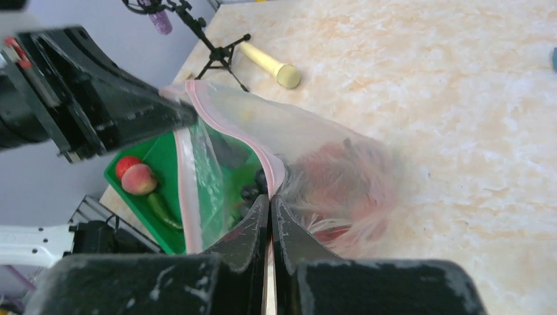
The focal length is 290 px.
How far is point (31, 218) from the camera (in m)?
0.697
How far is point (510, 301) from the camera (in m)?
0.331
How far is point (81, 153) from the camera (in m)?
0.223
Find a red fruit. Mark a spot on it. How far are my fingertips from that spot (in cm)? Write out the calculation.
Where the fingertips would meet: at (271, 198), depth ≈ 14.9 cm
Red fruit: at (128, 161), depth ≈ 67.3 cm
Forward = object depth - fingertip depth = 67.3 - 14.9 = 52.4 cm
Right of the fingertips ≈ -35.4 cm
Down from the fingertips ≈ -1.7 cm
Distance = sqrt(forward^2 + right^2 + down^2) = sqrt(52.4^2 + (-35.4)^2 + (-1.7)^2) = 63.3 cm
